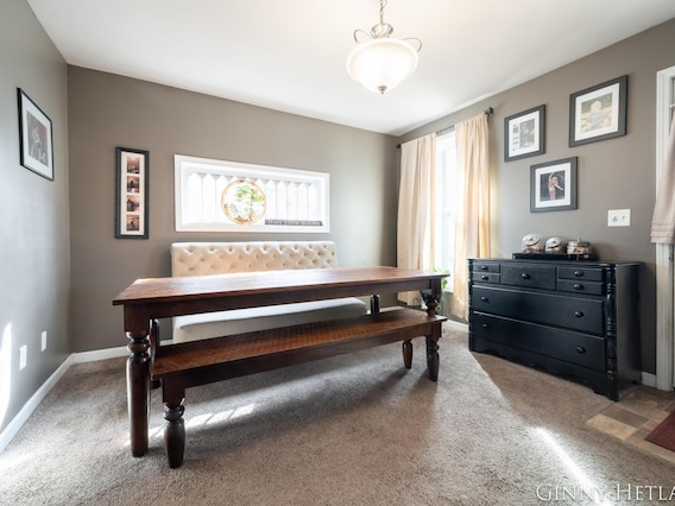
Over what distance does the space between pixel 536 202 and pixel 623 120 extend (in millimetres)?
844

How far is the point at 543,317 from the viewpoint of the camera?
7.86 ft

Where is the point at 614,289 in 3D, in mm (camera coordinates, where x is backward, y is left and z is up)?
(-2032, -1901, -248)

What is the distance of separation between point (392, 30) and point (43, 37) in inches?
102

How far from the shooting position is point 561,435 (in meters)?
1.62

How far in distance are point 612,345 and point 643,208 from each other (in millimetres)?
1089

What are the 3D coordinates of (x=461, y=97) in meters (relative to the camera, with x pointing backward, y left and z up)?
(-3.33, -1.39, 1.74)

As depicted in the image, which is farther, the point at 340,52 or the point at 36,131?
the point at 340,52

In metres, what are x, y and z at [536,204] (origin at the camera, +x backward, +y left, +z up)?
(-2.90, -1.94, 0.47)

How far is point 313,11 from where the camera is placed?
2.06 m

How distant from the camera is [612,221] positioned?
7.92ft

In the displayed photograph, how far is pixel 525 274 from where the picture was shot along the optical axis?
250 centimetres

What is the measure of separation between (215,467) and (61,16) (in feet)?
10.2

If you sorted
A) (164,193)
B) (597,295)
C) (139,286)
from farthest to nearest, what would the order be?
(164,193), (597,295), (139,286)

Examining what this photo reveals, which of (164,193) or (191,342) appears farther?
(164,193)

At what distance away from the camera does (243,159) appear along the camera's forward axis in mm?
3435

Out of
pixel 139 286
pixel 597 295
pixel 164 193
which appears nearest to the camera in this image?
pixel 139 286

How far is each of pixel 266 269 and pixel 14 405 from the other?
6.82 feet

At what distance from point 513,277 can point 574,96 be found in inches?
66.3

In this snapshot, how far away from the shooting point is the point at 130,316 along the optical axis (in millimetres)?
1375

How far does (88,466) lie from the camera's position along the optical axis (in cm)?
142

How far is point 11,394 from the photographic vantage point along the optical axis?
1.68 meters

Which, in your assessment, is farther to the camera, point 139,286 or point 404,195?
point 404,195
